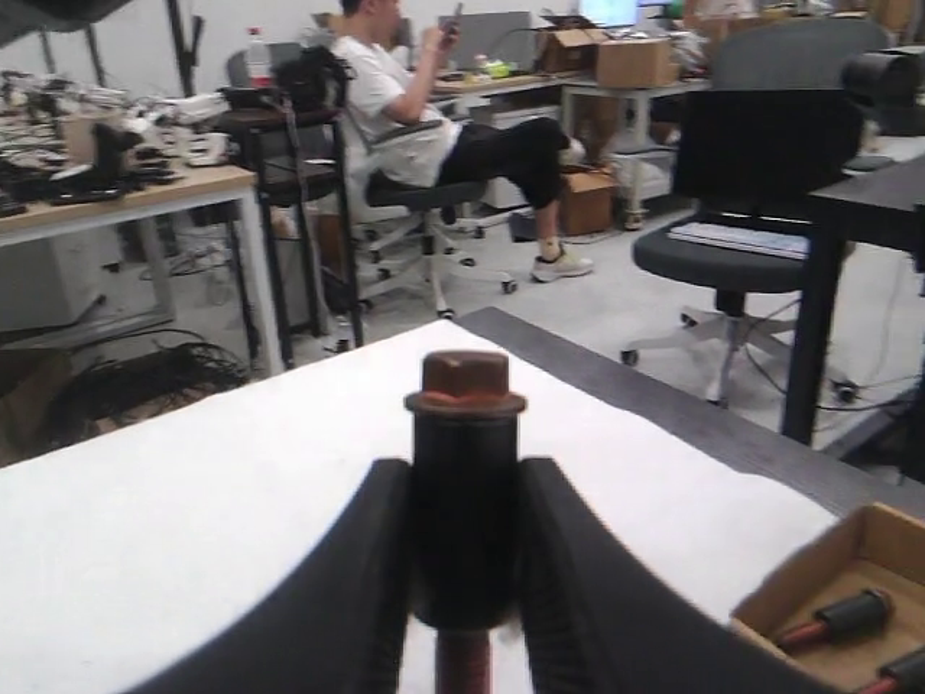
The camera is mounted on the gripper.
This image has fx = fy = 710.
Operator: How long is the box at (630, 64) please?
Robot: 0.34 metres
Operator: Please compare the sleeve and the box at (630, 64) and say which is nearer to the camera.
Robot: the sleeve
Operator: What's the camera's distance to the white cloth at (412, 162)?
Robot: 2.50 metres
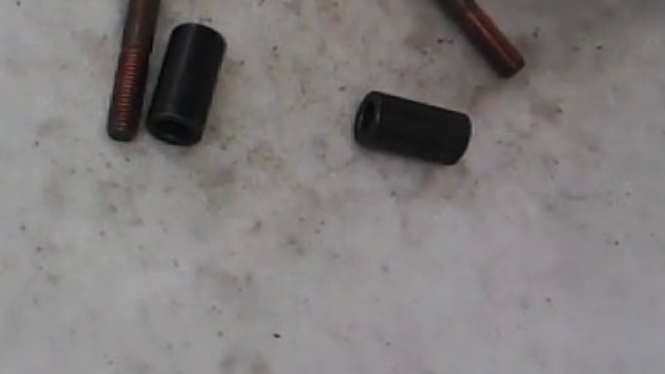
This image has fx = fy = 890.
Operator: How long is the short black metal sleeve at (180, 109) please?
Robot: 0.04 metres
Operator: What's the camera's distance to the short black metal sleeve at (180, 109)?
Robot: 0.27 metres
